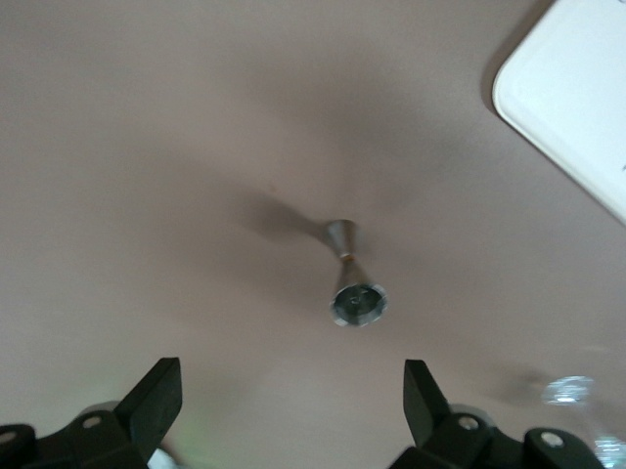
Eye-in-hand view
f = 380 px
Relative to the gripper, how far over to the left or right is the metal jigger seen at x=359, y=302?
4.8 centimetres to the right
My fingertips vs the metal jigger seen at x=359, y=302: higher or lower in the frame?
lower
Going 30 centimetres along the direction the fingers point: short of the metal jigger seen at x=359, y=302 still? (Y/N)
N
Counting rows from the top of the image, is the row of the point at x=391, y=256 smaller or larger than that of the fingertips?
smaller
